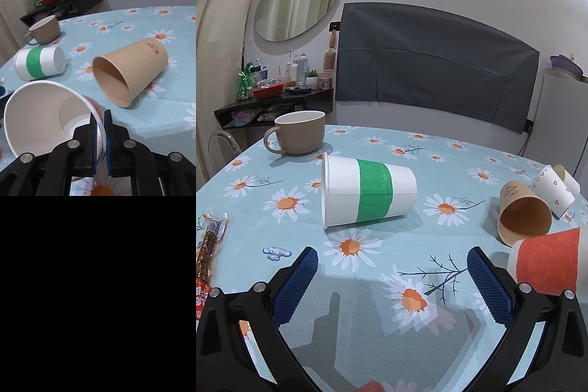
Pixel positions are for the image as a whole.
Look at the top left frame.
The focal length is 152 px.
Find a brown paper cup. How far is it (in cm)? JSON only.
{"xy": [130, 73], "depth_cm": 15.4}
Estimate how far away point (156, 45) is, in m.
0.186
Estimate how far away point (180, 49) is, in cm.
24.0
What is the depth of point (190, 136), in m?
0.130
